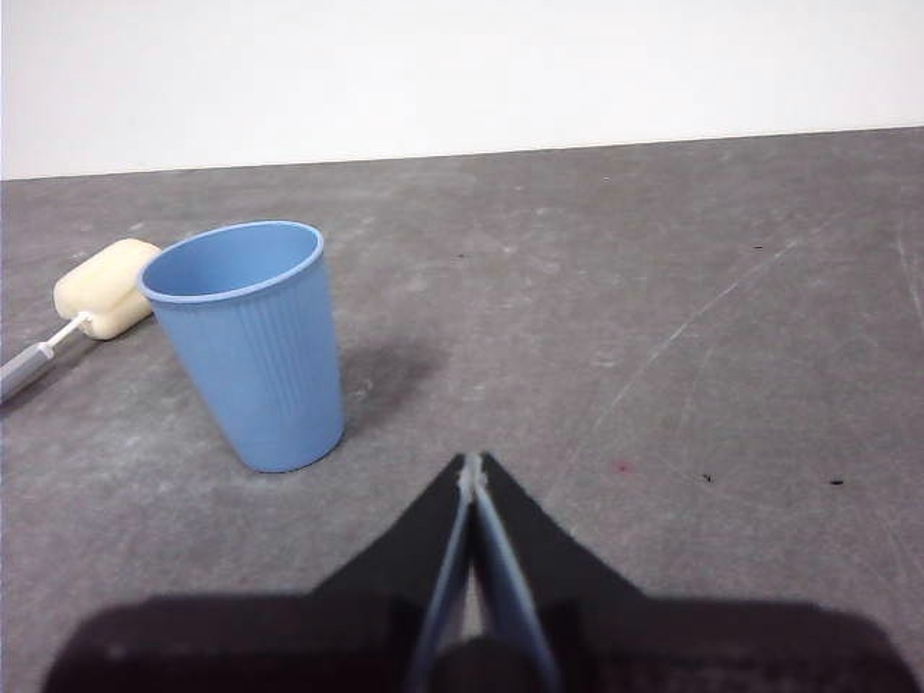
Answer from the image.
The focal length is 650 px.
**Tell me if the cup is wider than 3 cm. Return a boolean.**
True

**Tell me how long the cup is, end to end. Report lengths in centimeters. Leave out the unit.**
12.1

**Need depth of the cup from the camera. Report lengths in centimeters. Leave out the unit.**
25.2

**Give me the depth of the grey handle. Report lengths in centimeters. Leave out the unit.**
41.5

